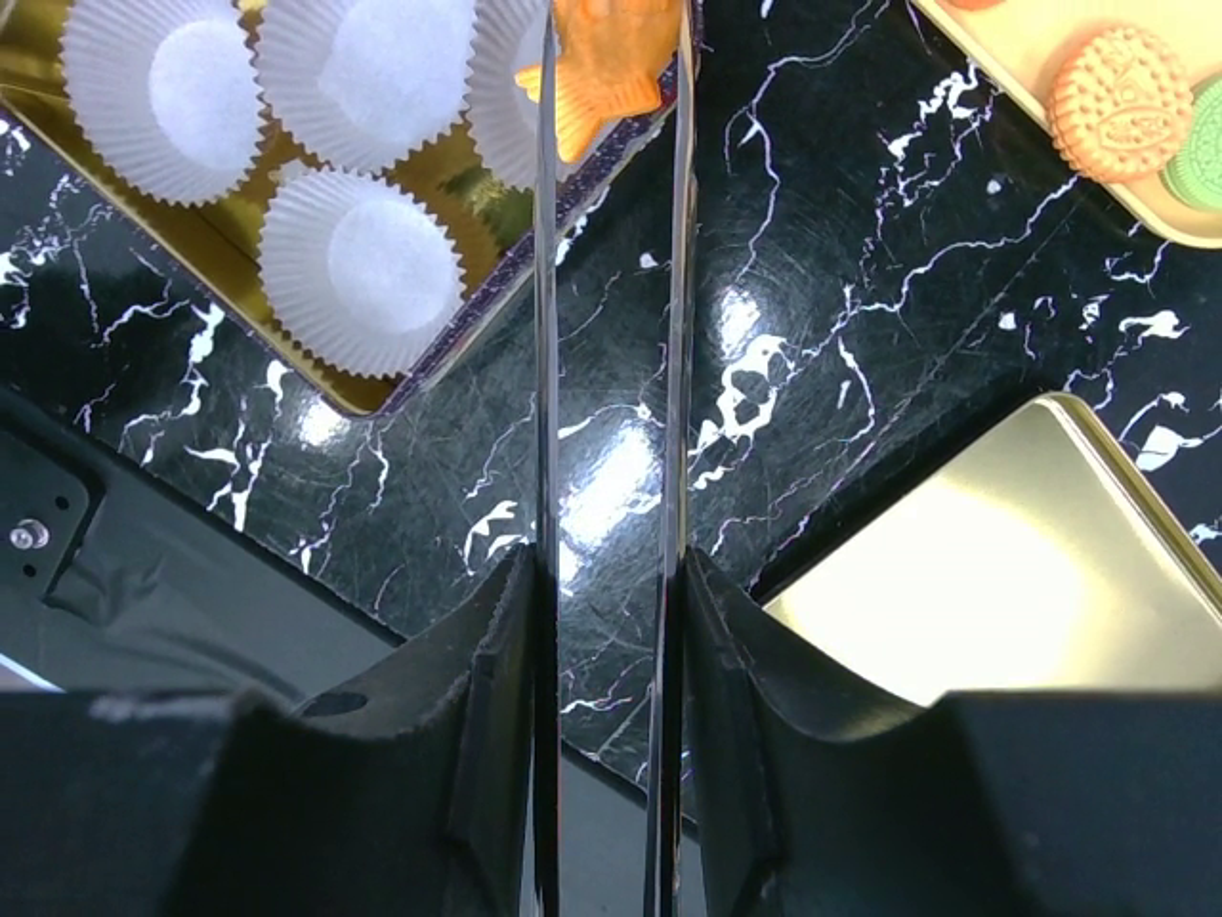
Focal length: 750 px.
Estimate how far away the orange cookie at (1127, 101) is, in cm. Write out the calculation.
Actual size ≈ 4.8 cm
Endpoints: (1068, 161), (1174, 54)
Apparent size = √((1174 − 1068)² + (161 − 54)²) = 151 px
Depth = focal length × actual size ÷ apparent size = 750 × 4.8 ÷ 151 = 23.8 cm
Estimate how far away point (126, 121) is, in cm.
24.6
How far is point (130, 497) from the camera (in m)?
0.325
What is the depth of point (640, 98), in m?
0.203
